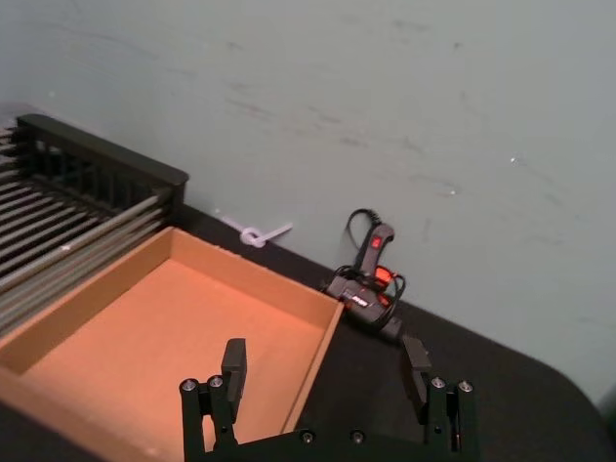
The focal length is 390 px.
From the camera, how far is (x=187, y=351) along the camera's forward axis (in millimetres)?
329

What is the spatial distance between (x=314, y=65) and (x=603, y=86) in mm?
257

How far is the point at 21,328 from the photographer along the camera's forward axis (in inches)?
10.43

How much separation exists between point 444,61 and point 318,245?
24.4 cm

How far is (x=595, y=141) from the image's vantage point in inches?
13.20

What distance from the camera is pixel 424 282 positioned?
450 mm

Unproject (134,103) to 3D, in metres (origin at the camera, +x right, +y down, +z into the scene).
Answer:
(-0.226, -0.167, 0.501)

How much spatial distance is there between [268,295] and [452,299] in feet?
0.706

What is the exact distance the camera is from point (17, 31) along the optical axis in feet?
1.746

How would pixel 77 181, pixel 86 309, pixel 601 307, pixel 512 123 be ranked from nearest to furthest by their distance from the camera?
1. pixel 86 309
2. pixel 512 123
3. pixel 601 307
4. pixel 77 181

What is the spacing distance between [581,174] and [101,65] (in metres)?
0.565

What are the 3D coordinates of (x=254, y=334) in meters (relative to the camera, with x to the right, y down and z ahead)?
(-0.051, 0.098, 0.364)

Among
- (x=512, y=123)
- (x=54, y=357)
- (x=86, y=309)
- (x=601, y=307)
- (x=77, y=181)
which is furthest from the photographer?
(x=77, y=181)

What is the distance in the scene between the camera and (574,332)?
16.18 inches

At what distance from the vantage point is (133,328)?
334mm

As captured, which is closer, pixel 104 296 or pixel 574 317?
pixel 104 296

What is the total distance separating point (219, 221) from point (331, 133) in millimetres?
198

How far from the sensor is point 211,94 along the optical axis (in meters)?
0.452

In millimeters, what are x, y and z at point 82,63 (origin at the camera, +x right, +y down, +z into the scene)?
(-298, -222, 508)

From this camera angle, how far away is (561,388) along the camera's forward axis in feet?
1.344

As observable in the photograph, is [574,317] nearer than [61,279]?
No

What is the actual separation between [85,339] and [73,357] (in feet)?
0.061
